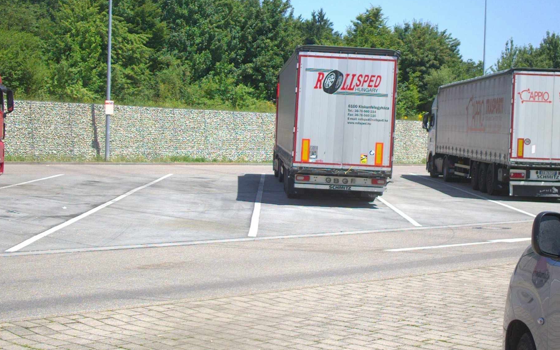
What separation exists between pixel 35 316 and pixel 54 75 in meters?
40.6

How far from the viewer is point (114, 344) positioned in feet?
24.8

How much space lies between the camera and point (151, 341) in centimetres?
760

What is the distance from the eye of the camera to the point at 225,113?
53.8 meters

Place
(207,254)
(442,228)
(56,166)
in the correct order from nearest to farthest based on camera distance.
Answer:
1. (207,254)
2. (442,228)
3. (56,166)

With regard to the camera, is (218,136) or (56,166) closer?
(56,166)

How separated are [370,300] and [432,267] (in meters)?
4.12

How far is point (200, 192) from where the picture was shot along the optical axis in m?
29.7

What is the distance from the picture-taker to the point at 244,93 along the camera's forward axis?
191 feet

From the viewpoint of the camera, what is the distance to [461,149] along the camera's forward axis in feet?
136

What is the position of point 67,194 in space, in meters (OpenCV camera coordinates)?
(-5.37, 0.50, 26.83)

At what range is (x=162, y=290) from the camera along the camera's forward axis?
1115 centimetres

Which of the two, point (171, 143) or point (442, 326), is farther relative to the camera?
point (171, 143)

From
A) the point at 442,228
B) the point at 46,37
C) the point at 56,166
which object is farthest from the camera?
the point at 46,37

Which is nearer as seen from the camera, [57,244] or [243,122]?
[57,244]

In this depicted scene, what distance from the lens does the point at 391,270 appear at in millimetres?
13477

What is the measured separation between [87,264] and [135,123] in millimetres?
36268

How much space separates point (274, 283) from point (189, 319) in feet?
11.3

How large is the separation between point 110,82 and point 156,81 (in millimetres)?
3969

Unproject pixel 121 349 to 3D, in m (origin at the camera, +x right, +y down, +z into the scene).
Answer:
(-1.10, 1.20, 7.36)

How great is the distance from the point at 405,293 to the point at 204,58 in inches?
1846

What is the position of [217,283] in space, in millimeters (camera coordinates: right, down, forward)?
(-701, 1208, 11888)

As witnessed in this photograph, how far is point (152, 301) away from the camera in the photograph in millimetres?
10438
